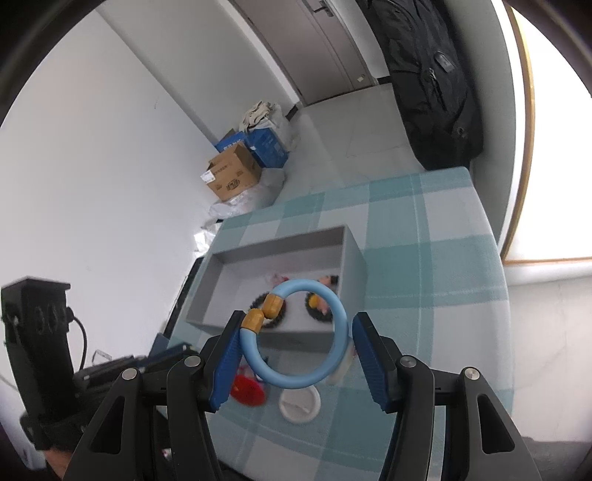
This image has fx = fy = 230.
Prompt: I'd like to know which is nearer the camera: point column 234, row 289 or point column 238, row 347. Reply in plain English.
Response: Depth-wise, of point column 234, row 289 and point column 238, row 347, the nearer is point column 238, row 347.

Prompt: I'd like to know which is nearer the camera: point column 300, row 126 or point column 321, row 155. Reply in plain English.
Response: Depth-wise, of point column 300, row 126 and point column 321, row 155, the nearer is point column 321, row 155.

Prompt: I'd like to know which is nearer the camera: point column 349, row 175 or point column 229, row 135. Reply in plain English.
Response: Depth-wise, of point column 349, row 175 and point column 229, row 135, the nearer is point column 349, row 175.

